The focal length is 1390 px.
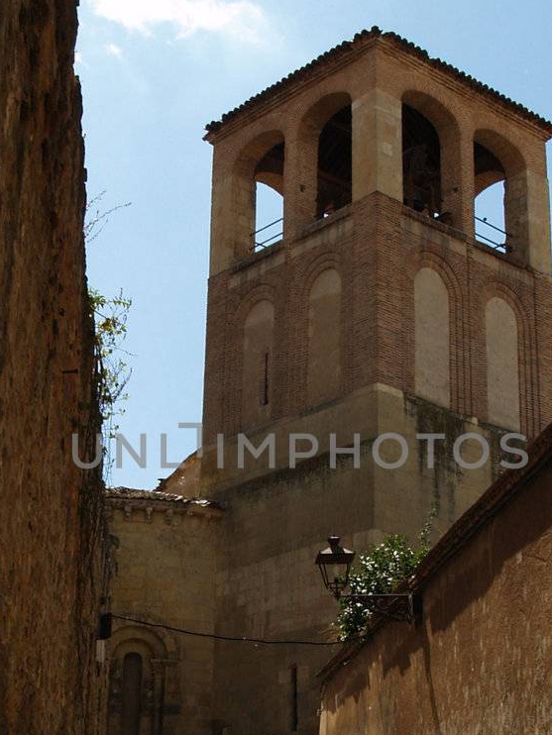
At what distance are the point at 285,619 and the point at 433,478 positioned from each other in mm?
3745

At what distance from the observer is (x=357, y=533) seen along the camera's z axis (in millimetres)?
24028

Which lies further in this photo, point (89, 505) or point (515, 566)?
point (89, 505)

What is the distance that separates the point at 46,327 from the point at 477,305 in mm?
23210

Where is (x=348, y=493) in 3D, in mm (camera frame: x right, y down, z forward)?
(1292, 2259, 24614)

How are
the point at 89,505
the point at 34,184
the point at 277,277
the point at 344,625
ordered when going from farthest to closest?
1. the point at 277,277
2. the point at 344,625
3. the point at 89,505
4. the point at 34,184

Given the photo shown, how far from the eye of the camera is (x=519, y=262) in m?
29.6

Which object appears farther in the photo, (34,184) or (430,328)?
(430,328)

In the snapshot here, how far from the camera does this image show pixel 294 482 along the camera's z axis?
25.7 meters

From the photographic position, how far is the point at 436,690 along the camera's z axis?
9.67 meters

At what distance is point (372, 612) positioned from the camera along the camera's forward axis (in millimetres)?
11926

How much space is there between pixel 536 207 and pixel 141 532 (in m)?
11.4

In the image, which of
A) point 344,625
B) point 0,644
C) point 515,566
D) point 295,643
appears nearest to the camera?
point 0,644

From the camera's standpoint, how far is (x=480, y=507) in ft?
27.8

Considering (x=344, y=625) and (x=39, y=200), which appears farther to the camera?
(x=344, y=625)

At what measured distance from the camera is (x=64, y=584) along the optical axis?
23.3 ft

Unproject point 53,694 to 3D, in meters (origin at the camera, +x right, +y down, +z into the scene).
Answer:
(-1.06, 1.56, 6.54)

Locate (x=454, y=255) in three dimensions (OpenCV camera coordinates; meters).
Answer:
(3.65, -2.29, 28.41)

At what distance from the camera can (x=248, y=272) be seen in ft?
96.4

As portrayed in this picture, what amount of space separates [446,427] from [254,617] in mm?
5075

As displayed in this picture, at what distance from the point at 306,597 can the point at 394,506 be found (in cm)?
226

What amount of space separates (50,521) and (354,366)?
66.5 feet

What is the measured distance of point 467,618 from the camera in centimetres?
879
